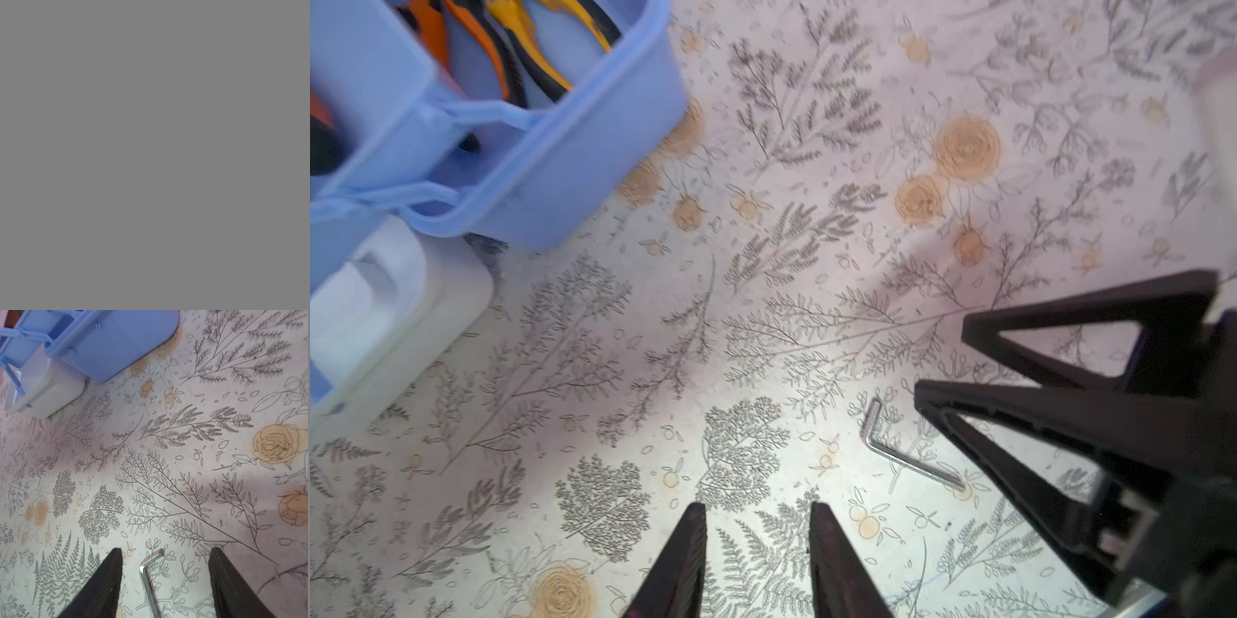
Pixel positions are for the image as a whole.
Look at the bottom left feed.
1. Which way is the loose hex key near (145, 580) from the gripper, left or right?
Left.
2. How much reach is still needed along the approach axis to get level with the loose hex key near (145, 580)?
Roughly 26 mm.
